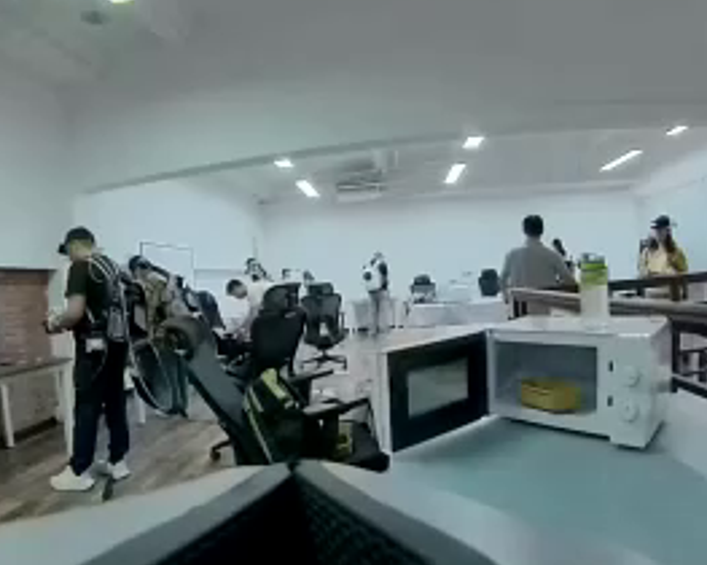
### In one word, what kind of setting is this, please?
Office

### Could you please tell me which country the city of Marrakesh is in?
Marrakesh is in Morocco.

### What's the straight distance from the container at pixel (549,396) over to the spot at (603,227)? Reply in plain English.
Roughly 6.25m.

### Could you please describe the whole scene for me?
This is a large, bright room with white walls, ceiling lights and several people standing or working. In the foreground, a white microwave with its door open holds a yellow object, and a bottle-like item stands on top. Black office chairs and a person in a dark cap are on the left side.

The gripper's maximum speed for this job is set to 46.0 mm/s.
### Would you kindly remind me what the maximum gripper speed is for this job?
It is 46.0 mm/s.

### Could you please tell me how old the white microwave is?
Sorry, the photo can't show that.

